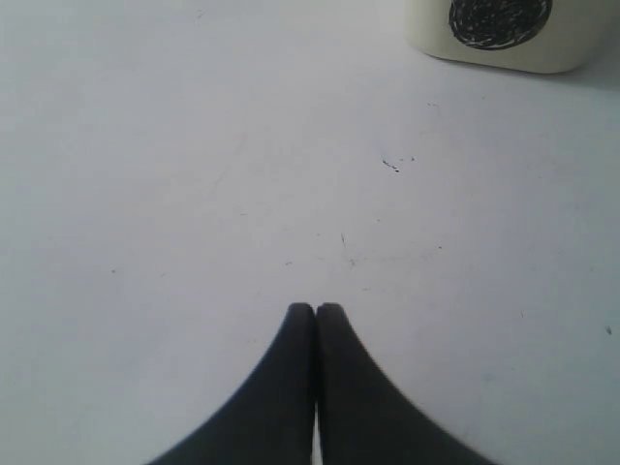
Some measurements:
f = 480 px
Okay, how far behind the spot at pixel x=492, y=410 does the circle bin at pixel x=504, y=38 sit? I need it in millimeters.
152 mm
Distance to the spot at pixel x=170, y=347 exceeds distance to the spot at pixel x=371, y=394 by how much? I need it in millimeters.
148 mm
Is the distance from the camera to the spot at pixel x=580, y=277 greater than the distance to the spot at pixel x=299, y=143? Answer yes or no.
No
